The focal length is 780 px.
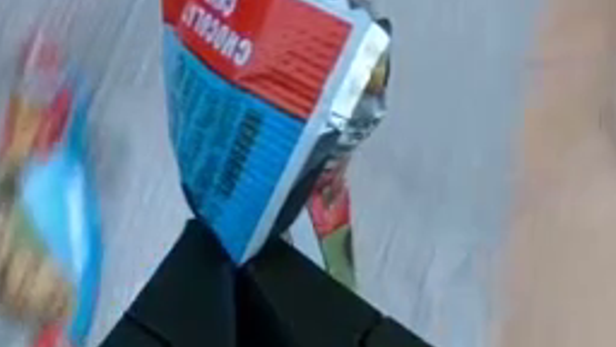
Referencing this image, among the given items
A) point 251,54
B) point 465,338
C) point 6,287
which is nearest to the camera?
point 251,54

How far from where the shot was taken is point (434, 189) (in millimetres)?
341

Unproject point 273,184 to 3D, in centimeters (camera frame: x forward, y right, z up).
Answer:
(9.0, -0.4, -0.1)

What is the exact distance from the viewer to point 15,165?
298mm

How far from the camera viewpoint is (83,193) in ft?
0.974

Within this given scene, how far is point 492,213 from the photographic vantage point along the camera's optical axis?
0.342m

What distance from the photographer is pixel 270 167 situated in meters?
0.090

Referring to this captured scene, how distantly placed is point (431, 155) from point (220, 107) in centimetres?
26.0

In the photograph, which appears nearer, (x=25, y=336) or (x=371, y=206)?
(x=25, y=336)

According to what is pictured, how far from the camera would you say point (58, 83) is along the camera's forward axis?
320 millimetres

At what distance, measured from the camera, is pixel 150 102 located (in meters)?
0.327

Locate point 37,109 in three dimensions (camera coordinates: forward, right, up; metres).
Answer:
(0.312, -0.113, 0.026)

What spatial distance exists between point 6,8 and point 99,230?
0.112m

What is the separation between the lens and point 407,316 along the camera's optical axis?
1.046ft

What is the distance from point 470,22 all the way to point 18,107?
8.19 inches

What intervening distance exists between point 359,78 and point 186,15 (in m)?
0.024

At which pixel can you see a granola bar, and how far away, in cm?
[261,78], 9.0 cm

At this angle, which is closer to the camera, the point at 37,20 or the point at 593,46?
the point at 37,20
